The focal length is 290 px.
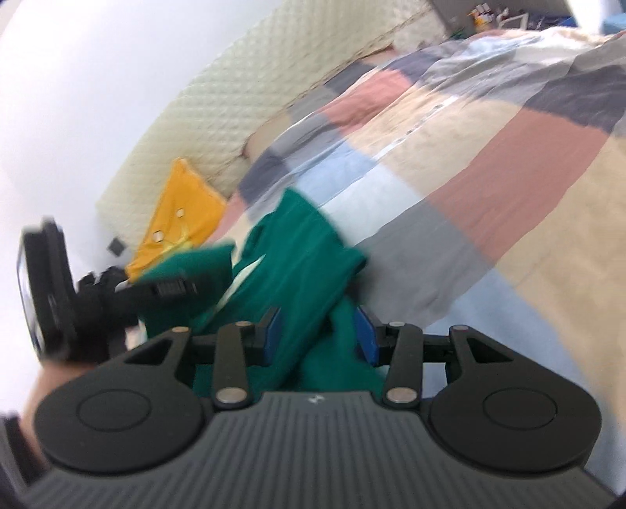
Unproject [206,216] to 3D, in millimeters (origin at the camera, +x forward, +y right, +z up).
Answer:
(1004, -406, 98)

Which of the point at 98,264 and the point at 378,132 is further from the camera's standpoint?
the point at 98,264

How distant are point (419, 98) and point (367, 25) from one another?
55.9cm

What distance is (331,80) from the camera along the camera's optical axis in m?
0.931

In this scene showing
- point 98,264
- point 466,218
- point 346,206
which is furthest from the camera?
point 98,264

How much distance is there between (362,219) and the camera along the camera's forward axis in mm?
432

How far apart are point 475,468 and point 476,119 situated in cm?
50.6

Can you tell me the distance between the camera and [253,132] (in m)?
1.050

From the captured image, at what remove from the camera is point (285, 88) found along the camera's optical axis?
0.984m

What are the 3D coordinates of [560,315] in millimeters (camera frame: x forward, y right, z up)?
(149, 173, -52)

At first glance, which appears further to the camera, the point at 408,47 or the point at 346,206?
the point at 408,47

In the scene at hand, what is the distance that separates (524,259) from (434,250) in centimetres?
10.4

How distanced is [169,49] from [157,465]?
1.353 meters

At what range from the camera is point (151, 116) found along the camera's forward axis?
103.5 centimetres

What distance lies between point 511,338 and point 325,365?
0.152m

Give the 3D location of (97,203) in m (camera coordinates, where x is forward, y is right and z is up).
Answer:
(1.155, -1.118, 0.204)

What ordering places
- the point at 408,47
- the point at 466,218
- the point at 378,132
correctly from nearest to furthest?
the point at 466,218, the point at 378,132, the point at 408,47

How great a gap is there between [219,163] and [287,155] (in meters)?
0.447

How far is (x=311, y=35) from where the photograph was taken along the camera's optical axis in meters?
0.892

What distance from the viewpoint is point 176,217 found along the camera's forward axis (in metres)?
1.041

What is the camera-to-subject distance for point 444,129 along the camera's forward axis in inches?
17.99

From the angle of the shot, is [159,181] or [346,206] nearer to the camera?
[346,206]

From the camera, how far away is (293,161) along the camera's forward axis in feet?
2.523
